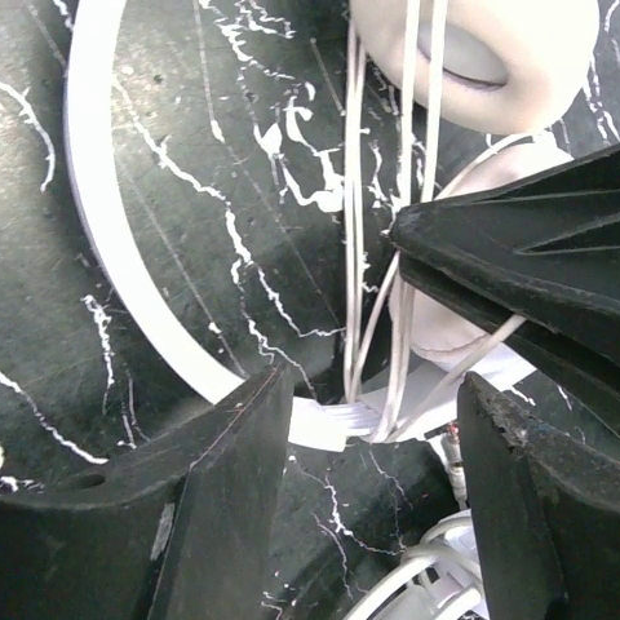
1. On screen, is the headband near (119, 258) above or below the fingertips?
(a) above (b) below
(a)
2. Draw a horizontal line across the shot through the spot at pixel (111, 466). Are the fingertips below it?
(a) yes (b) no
(b)
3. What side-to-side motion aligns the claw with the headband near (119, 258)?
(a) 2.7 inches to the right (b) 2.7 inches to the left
(b)
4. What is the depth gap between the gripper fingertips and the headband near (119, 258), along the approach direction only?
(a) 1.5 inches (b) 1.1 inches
(b)
